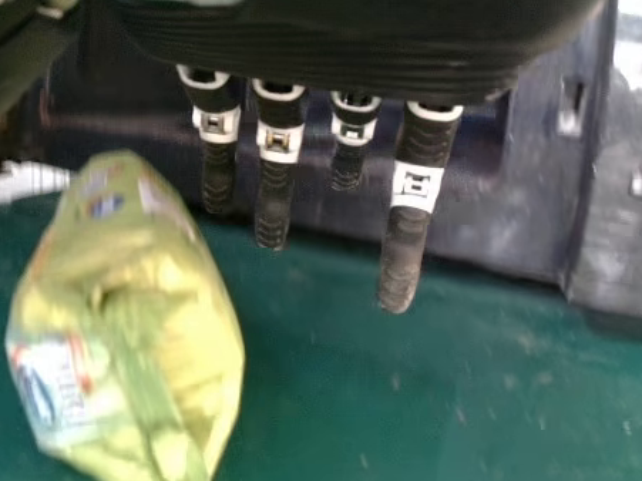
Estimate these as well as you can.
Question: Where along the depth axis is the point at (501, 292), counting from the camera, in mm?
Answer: around 232 mm

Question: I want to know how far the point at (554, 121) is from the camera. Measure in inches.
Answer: around 8.3 in

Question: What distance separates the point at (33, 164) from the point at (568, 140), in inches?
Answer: around 13.0 in

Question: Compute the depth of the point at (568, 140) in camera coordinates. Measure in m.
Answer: around 0.210 m

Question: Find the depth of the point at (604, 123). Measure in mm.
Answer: around 179 mm

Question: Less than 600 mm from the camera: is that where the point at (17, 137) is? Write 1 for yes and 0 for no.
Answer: 1

